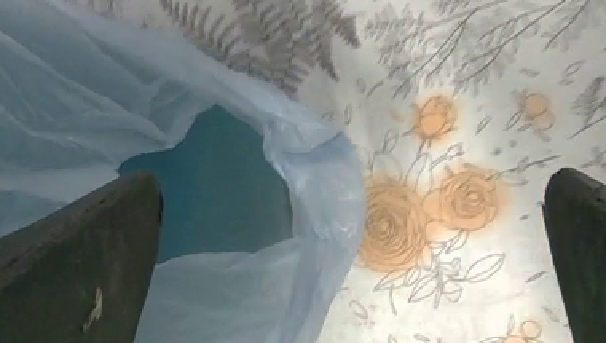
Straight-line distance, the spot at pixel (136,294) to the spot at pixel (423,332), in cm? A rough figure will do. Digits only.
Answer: 21
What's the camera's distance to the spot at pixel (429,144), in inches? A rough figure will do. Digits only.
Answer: 12
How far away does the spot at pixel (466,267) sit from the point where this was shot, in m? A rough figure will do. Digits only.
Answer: 0.31
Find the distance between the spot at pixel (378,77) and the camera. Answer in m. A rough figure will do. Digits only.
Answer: 0.32
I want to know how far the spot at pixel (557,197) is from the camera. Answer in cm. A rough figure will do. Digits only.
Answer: 14
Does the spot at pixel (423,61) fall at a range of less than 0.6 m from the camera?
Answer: yes
